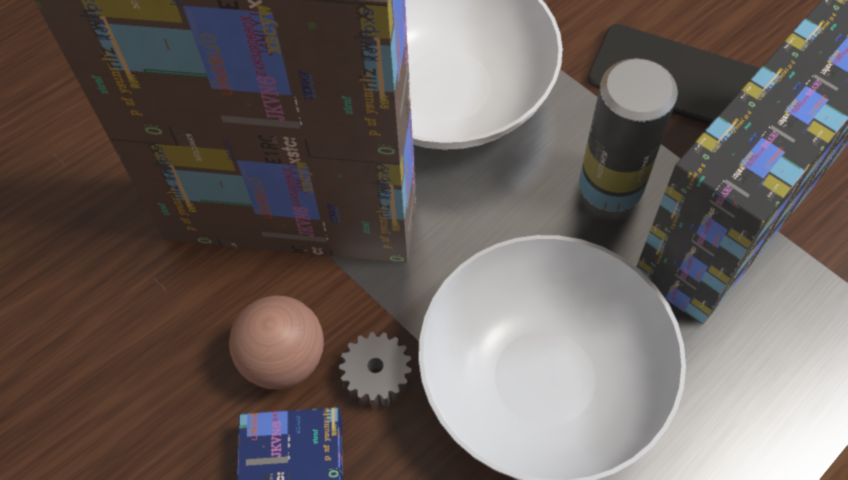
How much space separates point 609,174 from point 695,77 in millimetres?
163

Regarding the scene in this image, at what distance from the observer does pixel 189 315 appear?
29.62 inches

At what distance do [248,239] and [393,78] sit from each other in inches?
9.92

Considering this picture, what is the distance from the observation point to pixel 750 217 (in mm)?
603

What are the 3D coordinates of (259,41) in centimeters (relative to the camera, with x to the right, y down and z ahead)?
(-9.1, -11.0, 54.5)

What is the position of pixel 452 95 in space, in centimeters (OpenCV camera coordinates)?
(2.4, -12.3, 83.9)

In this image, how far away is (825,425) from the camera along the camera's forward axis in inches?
27.62

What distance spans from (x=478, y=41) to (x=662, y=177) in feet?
0.66

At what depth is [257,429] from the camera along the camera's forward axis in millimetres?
680

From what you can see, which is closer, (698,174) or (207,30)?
(207,30)

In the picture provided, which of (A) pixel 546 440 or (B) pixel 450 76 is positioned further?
(B) pixel 450 76

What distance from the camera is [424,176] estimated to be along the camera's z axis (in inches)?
31.73

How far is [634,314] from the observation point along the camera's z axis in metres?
0.71

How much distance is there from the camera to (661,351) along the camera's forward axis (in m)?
0.69

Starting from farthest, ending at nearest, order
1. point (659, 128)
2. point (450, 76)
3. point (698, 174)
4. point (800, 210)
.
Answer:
point (450, 76), point (800, 210), point (659, 128), point (698, 174)

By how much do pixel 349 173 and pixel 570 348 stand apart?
0.700ft

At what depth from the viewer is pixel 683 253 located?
0.69 meters
